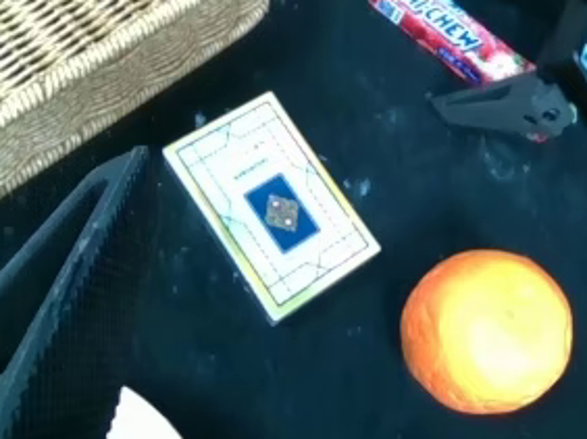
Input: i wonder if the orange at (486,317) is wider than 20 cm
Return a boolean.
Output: false
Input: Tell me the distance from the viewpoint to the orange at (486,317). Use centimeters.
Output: 26.5
